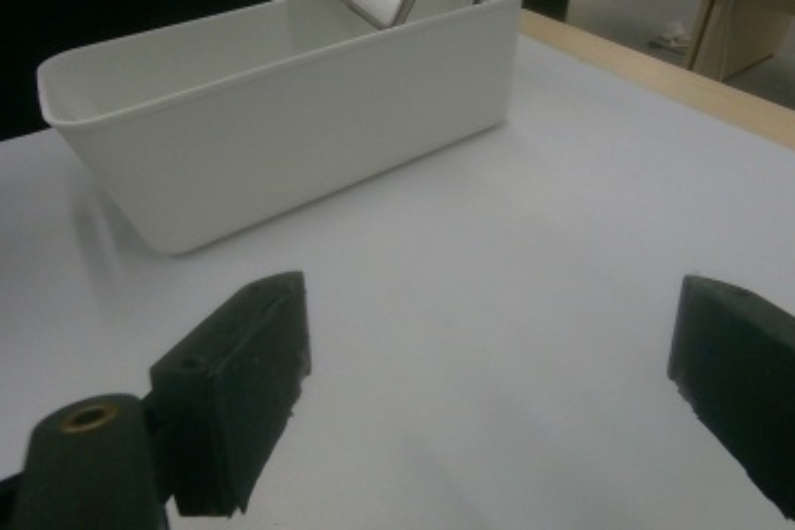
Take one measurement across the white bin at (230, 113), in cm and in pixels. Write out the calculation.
True span ≈ 25.5 cm
Edge pixels: (84, 161), (511, 58)
Apparent span = √((511 - 84)² + (161 - 58)²) = 439 px
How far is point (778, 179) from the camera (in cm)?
30.3
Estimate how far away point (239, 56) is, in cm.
35.4
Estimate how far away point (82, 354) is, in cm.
23.9
